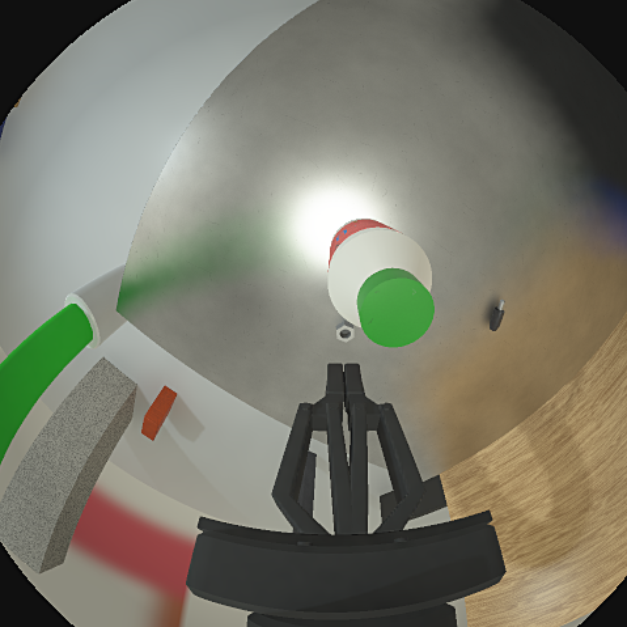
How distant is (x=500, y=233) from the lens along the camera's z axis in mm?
166

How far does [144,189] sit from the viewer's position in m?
0.736

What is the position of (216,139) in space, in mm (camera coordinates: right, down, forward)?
(-81, -146, 153)

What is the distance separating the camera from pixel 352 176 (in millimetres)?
164

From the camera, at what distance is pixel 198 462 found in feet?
5.566

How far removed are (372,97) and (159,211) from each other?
207mm

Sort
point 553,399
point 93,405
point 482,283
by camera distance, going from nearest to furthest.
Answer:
point 482,283, point 553,399, point 93,405

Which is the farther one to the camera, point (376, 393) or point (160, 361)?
point (160, 361)

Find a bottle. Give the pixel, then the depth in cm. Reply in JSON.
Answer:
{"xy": [385, 292], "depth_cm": 8.4}

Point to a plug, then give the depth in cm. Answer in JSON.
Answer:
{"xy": [496, 316], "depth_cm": 19.3}

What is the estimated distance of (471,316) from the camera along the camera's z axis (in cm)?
20.7

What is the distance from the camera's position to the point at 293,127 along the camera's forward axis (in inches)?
5.83

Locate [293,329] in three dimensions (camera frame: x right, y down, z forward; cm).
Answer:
(-1.9, 1.5, 22.9)

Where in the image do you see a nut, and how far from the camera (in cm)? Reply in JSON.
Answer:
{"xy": [344, 335], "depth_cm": 22.4}

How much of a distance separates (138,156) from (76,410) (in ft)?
4.478

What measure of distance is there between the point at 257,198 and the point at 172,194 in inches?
3.31

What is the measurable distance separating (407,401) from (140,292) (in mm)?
340

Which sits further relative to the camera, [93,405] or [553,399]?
[93,405]

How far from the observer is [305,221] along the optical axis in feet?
0.601

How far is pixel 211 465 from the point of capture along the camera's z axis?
1683mm
